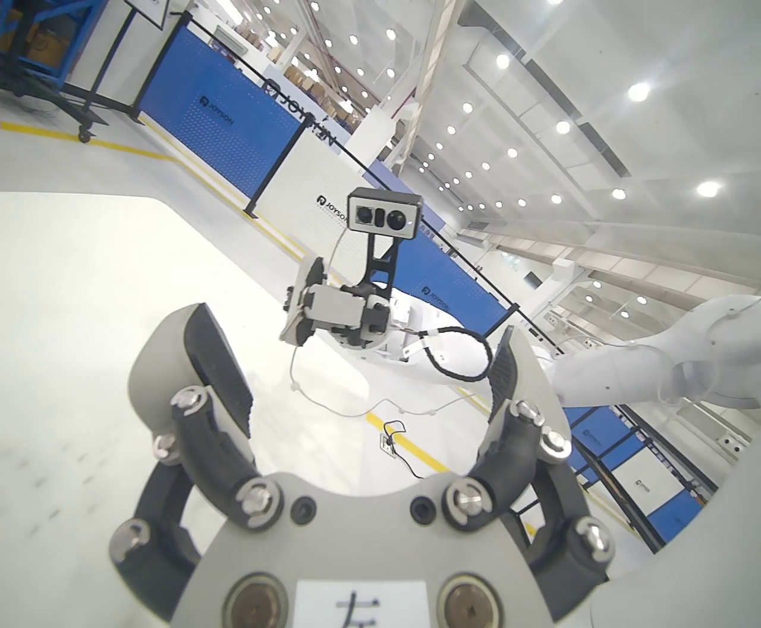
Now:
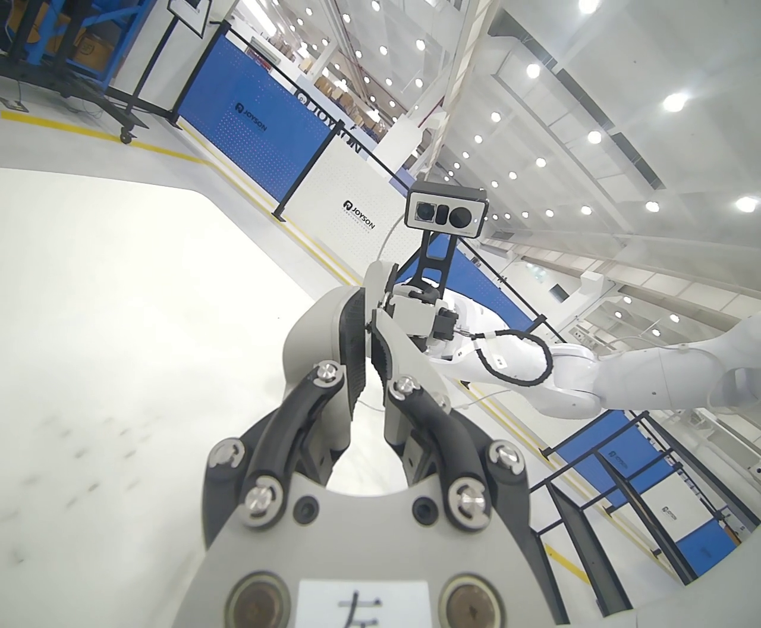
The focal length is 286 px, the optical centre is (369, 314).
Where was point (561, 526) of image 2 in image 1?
[538, 505]
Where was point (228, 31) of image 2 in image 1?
[190, 22]
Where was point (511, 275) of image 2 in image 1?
[487, 265]
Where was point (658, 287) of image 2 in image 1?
[625, 272]
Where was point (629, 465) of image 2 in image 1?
[602, 442]
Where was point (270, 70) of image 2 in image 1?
[235, 62]
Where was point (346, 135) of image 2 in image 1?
[316, 129]
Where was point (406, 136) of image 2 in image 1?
[379, 128]
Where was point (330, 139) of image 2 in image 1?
[300, 132]
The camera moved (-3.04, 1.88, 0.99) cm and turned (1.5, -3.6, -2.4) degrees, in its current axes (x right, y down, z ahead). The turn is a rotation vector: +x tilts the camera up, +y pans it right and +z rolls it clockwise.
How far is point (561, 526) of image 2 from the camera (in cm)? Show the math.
In image 1: (538, 505)
Lens distortion: too large to triangulate
Depth by eye ≈ 264.9 cm
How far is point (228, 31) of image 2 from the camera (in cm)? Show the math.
In image 1: (190, 22)
Lens distortion: too large to triangulate
Depth by eye ≈ 244.4 cm
